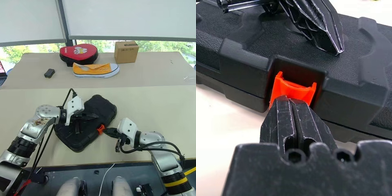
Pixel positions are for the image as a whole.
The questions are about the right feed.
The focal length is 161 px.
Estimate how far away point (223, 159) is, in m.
0.120
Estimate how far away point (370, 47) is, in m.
0.128
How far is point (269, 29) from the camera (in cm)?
12.9
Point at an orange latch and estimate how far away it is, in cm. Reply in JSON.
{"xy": [292, 87], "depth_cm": 9.7}
